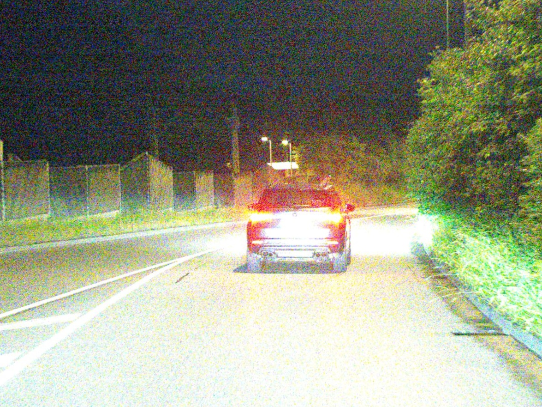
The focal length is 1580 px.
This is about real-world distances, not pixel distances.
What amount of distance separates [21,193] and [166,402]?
97.6 ft

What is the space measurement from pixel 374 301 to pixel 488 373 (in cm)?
861

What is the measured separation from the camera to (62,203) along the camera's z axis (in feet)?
145

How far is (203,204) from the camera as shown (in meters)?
62.8

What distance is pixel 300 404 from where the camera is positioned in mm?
11373

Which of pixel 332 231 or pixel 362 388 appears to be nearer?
pixel 362 388

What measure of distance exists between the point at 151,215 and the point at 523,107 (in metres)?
32.2

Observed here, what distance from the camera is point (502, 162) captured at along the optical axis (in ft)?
79.3

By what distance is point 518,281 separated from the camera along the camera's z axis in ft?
57.6

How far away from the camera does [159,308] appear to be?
20.4m

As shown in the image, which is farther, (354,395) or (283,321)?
(283,321)

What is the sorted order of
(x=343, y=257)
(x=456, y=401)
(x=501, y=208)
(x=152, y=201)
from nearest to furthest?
(x=456, y=401)
(x=501, y=208)
(x=343, y=257)
(x=152, y=201)

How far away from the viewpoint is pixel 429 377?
1298 centimetres

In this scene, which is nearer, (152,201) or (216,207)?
(152,201)

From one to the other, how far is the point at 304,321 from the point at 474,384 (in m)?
6.14

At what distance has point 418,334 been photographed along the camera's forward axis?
17.1 meters

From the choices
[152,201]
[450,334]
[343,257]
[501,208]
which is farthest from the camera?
[152,201]

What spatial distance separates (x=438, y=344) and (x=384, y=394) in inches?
157

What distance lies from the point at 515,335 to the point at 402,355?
2424 mm

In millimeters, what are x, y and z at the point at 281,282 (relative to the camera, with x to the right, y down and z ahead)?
(170, 1285, 25843)

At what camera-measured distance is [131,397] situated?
11798 mm

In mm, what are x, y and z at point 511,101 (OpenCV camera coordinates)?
(3262, -1366, 21449)

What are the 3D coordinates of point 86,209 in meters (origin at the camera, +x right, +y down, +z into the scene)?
(-5.45, 0.19, 46.81)
